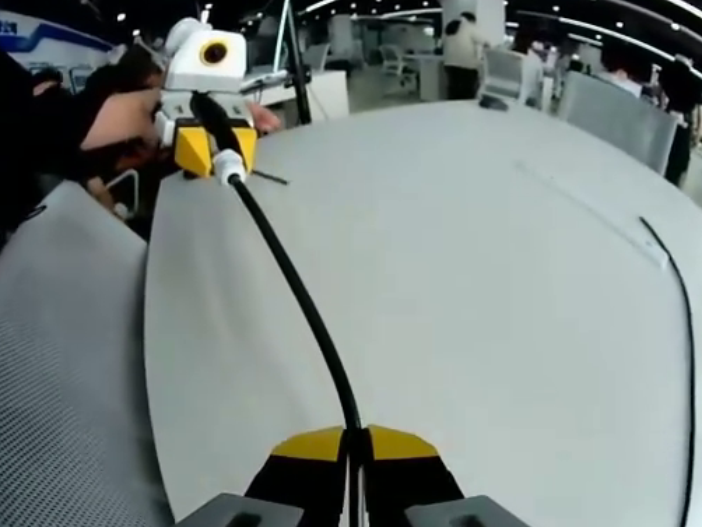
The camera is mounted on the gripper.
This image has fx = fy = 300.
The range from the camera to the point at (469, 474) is 13.6 cm.
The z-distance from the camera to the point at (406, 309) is 23.8 cm.
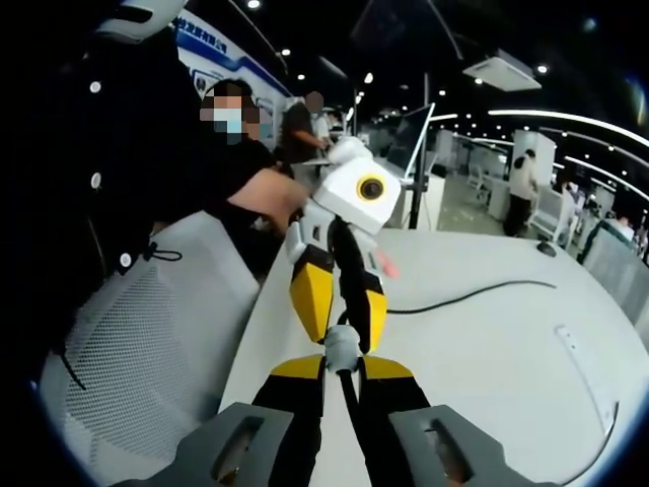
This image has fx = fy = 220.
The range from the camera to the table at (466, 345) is 25.7 cm.
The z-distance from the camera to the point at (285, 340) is 27.8 cm.
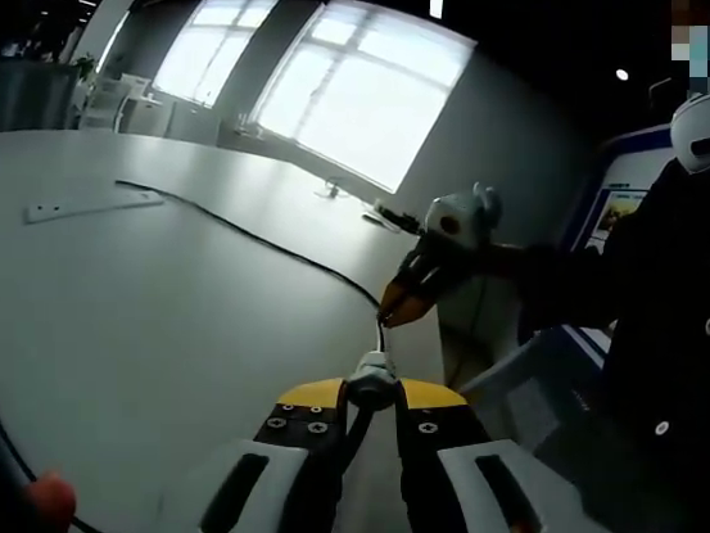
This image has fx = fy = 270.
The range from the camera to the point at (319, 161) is 247.1 cm.
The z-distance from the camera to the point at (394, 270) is 77.3 cm.
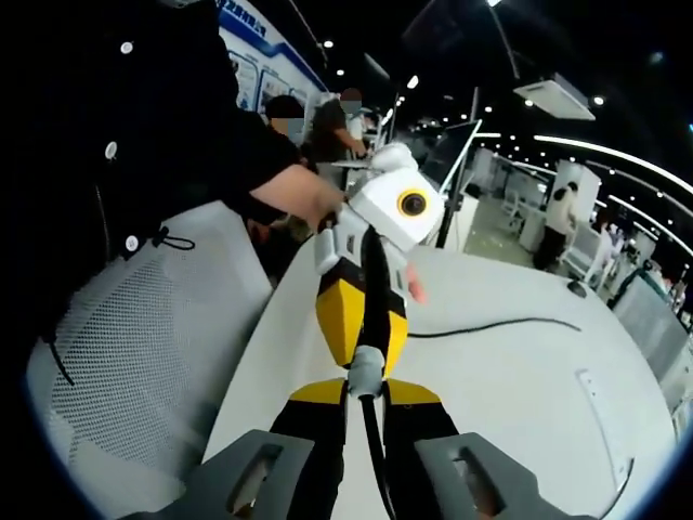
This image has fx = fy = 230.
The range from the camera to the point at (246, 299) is 32.0 cm.
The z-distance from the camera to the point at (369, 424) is 9.7 cm.
